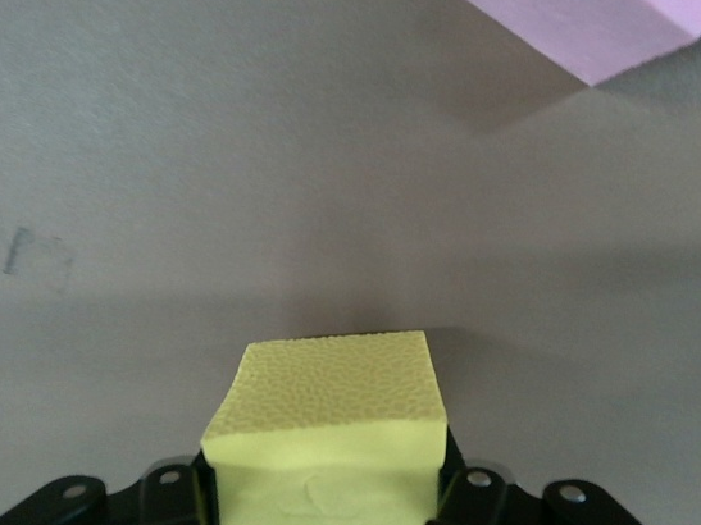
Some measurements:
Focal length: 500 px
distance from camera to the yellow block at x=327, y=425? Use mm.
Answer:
114
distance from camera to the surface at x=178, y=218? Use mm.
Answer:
187
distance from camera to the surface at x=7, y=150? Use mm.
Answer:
187
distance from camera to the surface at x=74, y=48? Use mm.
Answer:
180
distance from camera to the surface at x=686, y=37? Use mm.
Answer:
117
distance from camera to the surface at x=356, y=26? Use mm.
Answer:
172
